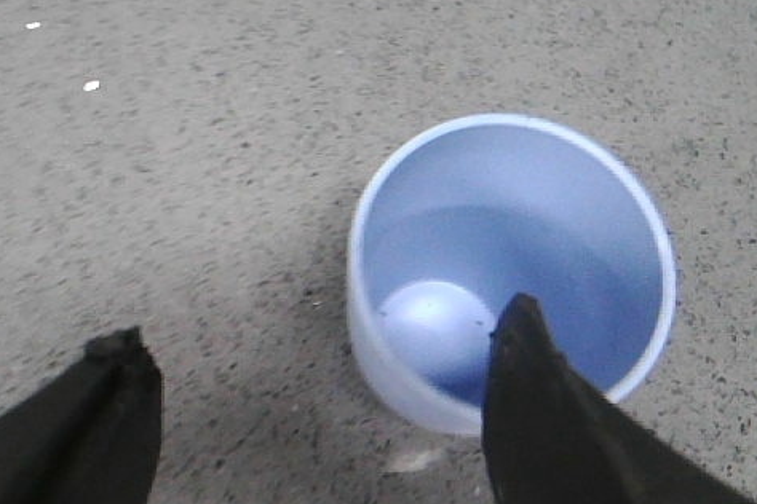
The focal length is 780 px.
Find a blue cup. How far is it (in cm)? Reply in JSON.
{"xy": [511, 265], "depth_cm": 26.5}
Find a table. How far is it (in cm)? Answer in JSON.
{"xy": [66, 153], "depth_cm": 30.8}
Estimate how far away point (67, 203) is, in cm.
30.0
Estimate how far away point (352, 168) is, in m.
0.312
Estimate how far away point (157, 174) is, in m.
0.307
